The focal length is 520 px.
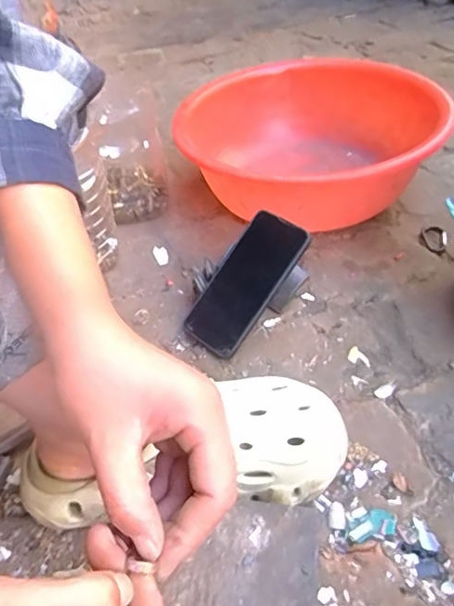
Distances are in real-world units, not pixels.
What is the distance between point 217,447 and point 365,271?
1.459 feet

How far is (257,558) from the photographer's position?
1.115 feet

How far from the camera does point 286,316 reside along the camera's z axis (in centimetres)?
58.8

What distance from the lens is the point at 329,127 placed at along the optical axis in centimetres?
82.9

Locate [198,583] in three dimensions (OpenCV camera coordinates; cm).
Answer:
(-1.8, 17.9, 33.1)

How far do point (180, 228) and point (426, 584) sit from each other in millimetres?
515

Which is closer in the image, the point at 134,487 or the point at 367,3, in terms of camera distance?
the point at 134,487

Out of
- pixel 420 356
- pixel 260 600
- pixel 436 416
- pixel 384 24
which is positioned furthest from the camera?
pixel 384 24

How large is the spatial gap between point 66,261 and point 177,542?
151 millimetres

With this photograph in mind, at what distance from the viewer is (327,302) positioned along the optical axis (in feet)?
1.974

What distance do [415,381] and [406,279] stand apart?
15.3 cm

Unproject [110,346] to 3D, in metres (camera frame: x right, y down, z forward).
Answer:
(-0.058, 0.022, 0.254)

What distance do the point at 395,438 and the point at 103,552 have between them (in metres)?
0.307

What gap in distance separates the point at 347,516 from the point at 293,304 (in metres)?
0.257

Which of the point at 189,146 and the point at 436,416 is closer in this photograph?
the point at 436,416

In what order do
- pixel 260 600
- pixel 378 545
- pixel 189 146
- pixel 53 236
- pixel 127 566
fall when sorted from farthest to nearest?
pixel 189 146 > pixel 378 545 > pixel 260 600 > pixel 53 236 > pixel 127 566

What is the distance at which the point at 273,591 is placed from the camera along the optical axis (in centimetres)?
32.5

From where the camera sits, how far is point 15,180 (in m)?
0.274

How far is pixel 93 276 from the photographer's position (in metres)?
0.283

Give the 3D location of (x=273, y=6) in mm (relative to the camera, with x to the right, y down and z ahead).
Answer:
(132, -835, 1465)

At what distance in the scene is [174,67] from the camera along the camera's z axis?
1237 millimetres

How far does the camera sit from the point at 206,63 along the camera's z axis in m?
1.243

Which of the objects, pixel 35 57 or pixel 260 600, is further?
pixel 260 600
